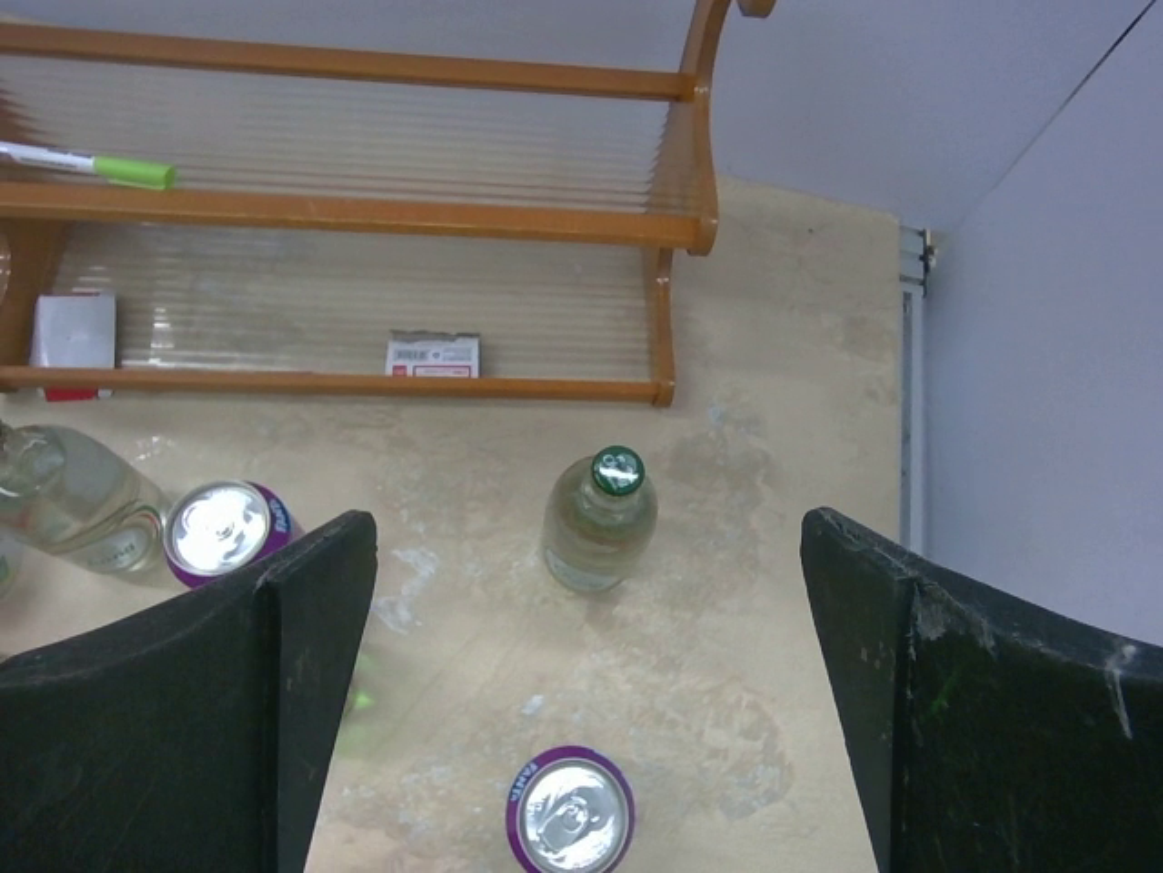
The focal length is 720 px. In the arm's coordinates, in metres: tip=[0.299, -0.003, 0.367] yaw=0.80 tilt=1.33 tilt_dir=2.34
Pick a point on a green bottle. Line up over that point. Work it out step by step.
Green bottle: at (604, 504)
Going straight down, the gripper lands at: (538, 698)
Gap right in the picture ≈ 0.027 m
Gap up in the picture ≈ 0.079 m
Picture right, in the arm's axes = (cos(yaw), sin(yaw)) = (cos(0.80), sin(0.80)) = (0.697, 0.717)
Picture up, in the arm's axes = (-sin(yaw), cos(yaw)) = (-0.717, 0.697)
Move = gap right × picture right + gap up × picture up = 0.027 × (0.697, 0.717) + 0.079 × (-0.717, 0.697) = (-0.038, 0.074) m
Target = tip + move = (0.299, -0.003) + (-0.038, 0.074) = (0.261, 0.071) m
Length of the move = √((-0.038)² + 0.074²) = 0.083 m
Lined up to begin with (within 0.02 m)? 0.083 ≥ 0.02, so no
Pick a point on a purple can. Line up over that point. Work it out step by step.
Purple can: at (224, 526)
Going straight down, the gripper lands at: (538, 698)
Gap right in the picture ≈ -0.174 m
Gap up in the picture ≈ 0.075 m
Picture right, in the arm's axes = (cos(yaw), sin(yaw)) = (cos(0.80), sin(0.80)) = (0.697, 0.717)
Picture up, in the arm's axes = (-sin(yaw), cos(yaw)) = (-0.717, 0.697)
Move = gap right × picture right + gap up × picture up = -0.174 × (0.697, 0.717) + 0.075 × (-0.717, 0.697) = (-0.175, -0.072) m
Target = tip + move = (0.299, -0.003) + (-0.175, -0.072) = (0.124, -0.075) m
Length of the move = √((-0.175)² + (-0.072)²) = 0.189 m
Lined up to begin with (within 0.02 m)? 0.189 ≥ 0.02, so no
